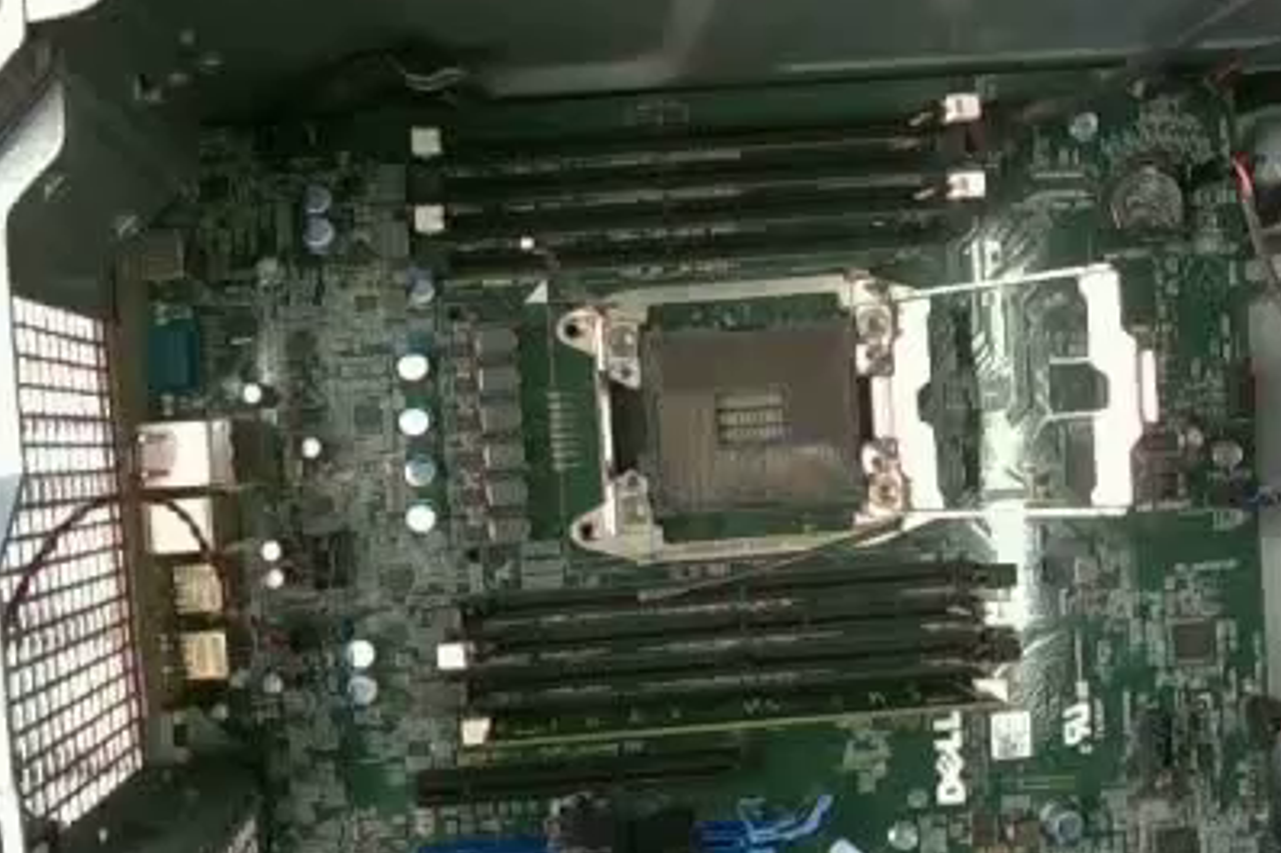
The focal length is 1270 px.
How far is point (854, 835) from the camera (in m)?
0.36
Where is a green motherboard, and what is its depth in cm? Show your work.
Position in the image: (757, 458)
Endpoints: (168, 594), (1255, 550)
Apparent size = √((1255 - 168)² + (594 - 550)²) = 1088 px
Physical size ≈ 30.1 cm
Distance = focal length × physical size / apparent size = 1270 × 30.1 / 1088 = 35.1 cm
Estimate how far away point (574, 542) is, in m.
0.35
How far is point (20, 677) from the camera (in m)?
0.24
